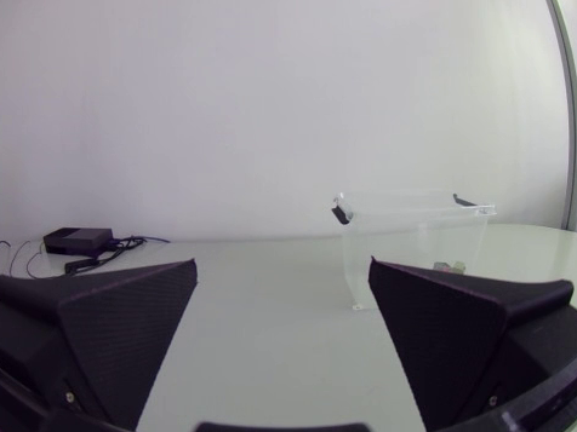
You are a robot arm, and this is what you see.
If I'm looking through this camera, how far away is the surface at (205, 230)? The surface at (205, 230) sits about 817 mm away.
With the surface at (369, 304) as zero, what's the depth of the surface at (198, 126)? Estimated 287 mm.
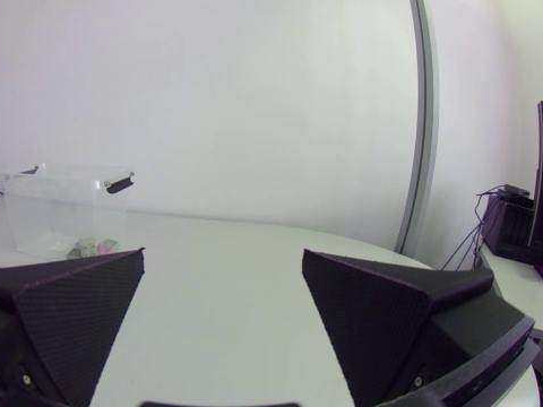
If I'm looking through this camera, how far away is the surface at (57, 222)? The surface at (57, 222) sits about 349 mm away.
With the surface at (279, 332) as zero, what's the depth of the surface at (11, 109)? Estimated 213 mm.
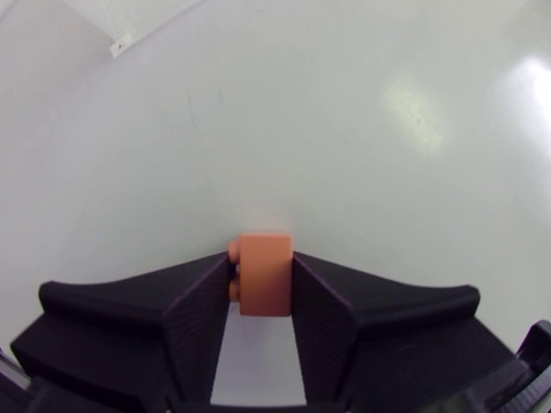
If I'm looking through this camera, how far away is the surface at (369, 72)? The surface at (369, 72) sits about 126 mm away.
